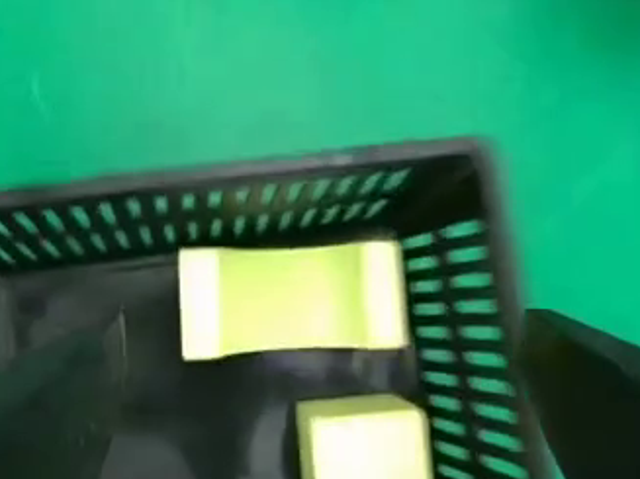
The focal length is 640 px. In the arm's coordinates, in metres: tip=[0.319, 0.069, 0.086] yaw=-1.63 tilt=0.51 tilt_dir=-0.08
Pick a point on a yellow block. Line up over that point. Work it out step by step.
Yellow block: at (308, 298)
Spot straight below the gripper: (299, 331)
Offset right in the image ≈ 0.002 m
Offset up in the image ≈ 0.009 m
Image right, in the arm's axes = (cos(yaw), sin(yaw)) = (cos(-1.63), sin(-1.63)) = (-0.059, -0.998)
Image up, in the arm's axes = (-sin(yaw), cos(yaw)) = (0.998, -0.059)
Move = offset right × image right + offset up × image up = 0.002 × (-0.059, -0.998) + 0.009 × (0.998, -0.059) = (0.009, -0.003) m
Goal = tip + move = (0.319, 0.069) + (0.009, -0.003) = (0.328, 0.066) m
Length of the move = √(0.009² + (-0.003)²) = 0.009 m
Lined up to begin with (within 0.02 m)? 0.009 < 0.02, so yes
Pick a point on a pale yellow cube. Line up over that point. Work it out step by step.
Pale yellow cube: at (365, 454)
Spot straight below the gripper: (299, 331)
Offset right in the image ≈ 0.015 m
Offset up in the image ≈ -0.028 m
Image right, in the arm's axes = (cos(yaw), sin(yaw)) = (cos(-1.63), sin(-1.63)) = (-0.059, -0.998)
Image up, in the arm's axes = (-sin(yaw), cos(yaw)) = (0.998, -0.059)
Move = offset right × image right + offset up × image up = 0.015 × (-0.059, -0.998) + (-0.028) × (0.998, -0.059) = (-0.029, -0.013) m
Goal = tip + move = (0.319, 0.069) + (-0.029, -0.013) = (0.290, 0.056) m
Length of the move = √((-0.029)² + (-0.013)²) = 0.032 m
Lined up to begin with (within 0.02 m)? 0.032 ≥ 0.02, so no
